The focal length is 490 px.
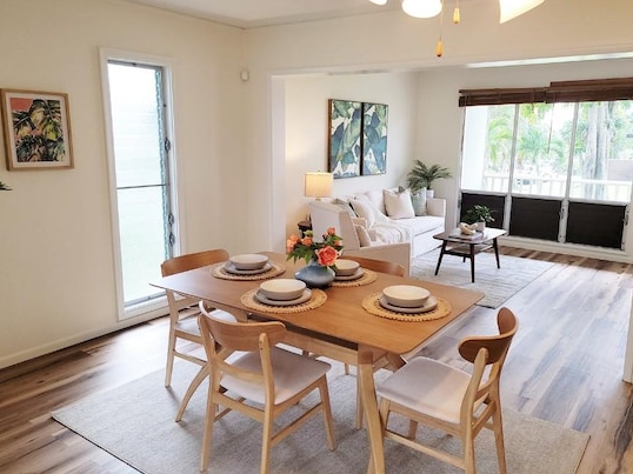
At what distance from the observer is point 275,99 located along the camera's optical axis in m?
4.55

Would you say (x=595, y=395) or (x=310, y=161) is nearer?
(x=595, y=395)

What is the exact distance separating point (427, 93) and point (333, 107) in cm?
234

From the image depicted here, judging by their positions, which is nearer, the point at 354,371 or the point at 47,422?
the point at 47,422

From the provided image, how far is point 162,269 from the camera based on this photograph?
2.91m

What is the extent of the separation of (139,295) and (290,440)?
7.13 ft

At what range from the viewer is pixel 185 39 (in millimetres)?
4083

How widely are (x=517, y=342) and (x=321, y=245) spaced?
2.17m

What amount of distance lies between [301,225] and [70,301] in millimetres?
2705

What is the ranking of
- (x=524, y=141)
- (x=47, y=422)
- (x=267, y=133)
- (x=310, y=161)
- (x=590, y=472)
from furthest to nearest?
1. (x=524, y=141)
2. (x=310, y=161)
3. (x=267, y=133)
4. (x=47, y=422)
5. (x=590, y=472)

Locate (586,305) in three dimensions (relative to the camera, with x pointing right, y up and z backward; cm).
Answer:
(259, -65, -461)

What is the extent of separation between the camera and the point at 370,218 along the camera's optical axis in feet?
19.1

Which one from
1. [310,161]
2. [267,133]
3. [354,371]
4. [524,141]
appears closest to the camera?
[354,371]

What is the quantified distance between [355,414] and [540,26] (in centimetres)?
269

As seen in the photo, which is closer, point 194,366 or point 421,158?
point 194,366

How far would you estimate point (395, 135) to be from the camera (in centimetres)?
742

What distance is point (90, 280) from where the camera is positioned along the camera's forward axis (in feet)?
12.2

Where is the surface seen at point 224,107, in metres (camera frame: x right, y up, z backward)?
(-0.84, 1.18, -4.49)

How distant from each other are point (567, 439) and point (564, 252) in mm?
4762

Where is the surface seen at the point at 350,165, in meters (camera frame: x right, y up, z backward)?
(0.45, 0.96, -6.51)

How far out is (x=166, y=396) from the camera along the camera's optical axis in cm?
298

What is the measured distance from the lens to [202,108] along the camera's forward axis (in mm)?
4303

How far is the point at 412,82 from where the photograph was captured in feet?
24.9
